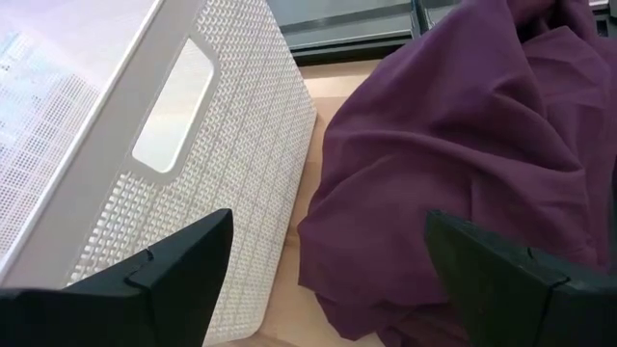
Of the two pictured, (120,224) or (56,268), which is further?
(120,224)

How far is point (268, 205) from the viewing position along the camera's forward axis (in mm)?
280

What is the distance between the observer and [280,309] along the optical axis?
292 mm

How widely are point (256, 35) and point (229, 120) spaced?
2.84 inches

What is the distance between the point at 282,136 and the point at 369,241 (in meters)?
0.126

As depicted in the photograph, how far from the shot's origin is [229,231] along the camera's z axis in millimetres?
102

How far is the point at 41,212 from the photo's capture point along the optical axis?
12.2cm

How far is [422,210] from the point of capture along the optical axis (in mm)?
209

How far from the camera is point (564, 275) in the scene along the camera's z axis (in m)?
0.062

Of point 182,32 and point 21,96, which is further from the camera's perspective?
point 21,96

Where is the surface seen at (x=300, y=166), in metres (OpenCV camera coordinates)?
(-0.006, -0.007, 0.332)

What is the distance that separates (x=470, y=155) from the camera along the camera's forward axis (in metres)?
0.191

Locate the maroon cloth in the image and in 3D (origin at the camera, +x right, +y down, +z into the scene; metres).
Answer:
[463, 173], at (0.100, 0.001, 0.199)

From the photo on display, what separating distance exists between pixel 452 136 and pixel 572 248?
0.290 ft

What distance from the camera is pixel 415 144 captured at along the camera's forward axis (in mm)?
220

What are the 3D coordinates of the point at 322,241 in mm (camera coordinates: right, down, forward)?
(13, 54, 248)

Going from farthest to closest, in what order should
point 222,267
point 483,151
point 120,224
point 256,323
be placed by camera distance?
point 256,323 > point 483,151 > point 120,224 > point 222,267

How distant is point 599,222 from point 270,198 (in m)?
0.224
